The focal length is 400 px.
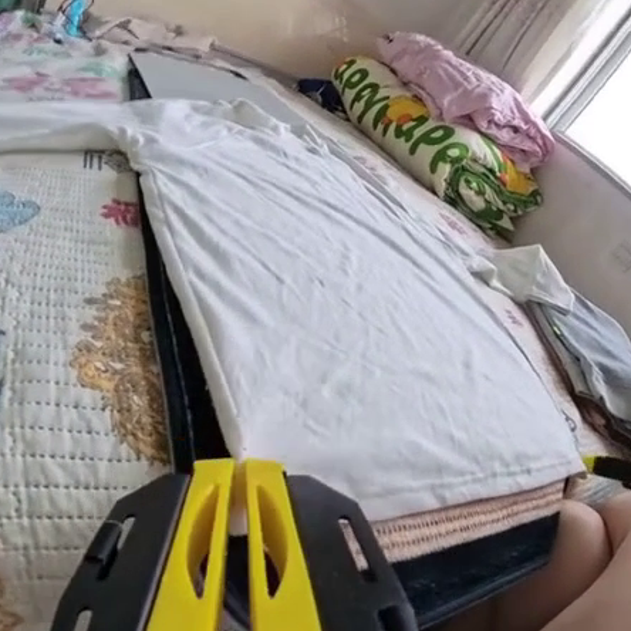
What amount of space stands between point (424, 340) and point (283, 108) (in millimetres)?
1047

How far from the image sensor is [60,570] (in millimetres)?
128

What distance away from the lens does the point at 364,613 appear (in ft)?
0.205

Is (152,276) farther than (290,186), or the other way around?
(290,186)

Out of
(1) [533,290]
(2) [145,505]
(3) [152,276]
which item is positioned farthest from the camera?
(1) [533,290]

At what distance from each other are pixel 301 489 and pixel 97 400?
0.149 m

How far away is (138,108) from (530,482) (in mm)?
740

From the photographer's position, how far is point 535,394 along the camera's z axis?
0.514 meters

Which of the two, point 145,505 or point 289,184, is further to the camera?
point 289,184

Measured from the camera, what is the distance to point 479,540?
286 millimetres

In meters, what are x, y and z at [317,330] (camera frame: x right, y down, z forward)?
(0.002, 0.012, 0.324)

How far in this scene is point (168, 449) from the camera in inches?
7.65

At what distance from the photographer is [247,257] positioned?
354 millimetres

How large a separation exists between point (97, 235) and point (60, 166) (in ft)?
0.468

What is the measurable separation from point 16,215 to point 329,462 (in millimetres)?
323

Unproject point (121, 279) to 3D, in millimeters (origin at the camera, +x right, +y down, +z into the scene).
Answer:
(-143, -34, 284)

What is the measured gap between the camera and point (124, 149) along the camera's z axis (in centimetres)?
42.2

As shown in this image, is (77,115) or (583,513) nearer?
(583,513)

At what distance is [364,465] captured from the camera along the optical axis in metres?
0.246

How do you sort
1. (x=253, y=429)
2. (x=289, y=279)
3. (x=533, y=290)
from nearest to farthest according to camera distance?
(x=253, y=429)
(x=289, y=279)
(x=533, y=290)

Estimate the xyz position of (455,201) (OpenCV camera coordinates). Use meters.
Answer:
(0.576, -0.492, 1.648)

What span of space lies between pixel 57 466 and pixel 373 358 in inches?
10.00

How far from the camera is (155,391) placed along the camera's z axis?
8.59 inches
